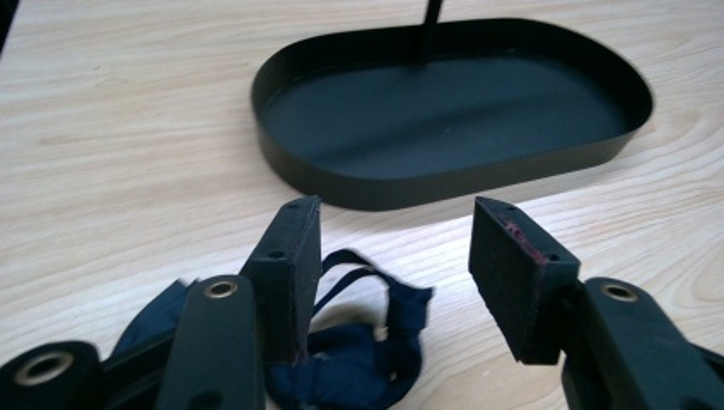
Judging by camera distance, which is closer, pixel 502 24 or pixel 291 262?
pixel 291 262

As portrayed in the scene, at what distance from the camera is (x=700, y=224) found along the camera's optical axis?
239 mm

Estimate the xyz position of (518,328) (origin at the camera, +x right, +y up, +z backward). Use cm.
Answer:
(3.3, -2.6, -7.9)

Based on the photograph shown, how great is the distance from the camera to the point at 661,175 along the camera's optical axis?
26.4cm

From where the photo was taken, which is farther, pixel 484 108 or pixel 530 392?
pixel 484 108

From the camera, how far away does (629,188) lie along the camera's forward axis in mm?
253

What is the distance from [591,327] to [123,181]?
0.800ft

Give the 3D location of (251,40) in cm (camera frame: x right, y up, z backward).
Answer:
(-9.8, 14.7, -32.7)

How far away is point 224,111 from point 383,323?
0.187m

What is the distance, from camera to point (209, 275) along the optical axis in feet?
0.619

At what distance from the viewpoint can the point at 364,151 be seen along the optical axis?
0.252 meters

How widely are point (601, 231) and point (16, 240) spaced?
33.1cm

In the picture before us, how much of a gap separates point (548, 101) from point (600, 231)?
129 millimetres

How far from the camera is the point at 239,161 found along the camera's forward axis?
23.8cm

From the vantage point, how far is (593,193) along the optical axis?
0.810ft

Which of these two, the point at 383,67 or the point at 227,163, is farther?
the point at 383,67

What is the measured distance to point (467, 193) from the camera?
23.6cm

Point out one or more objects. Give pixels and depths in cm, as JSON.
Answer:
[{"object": "black oval tray", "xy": [342, 183], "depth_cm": 20.4}, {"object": "dark blue cloth", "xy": [359, 359], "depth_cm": 16.1}]
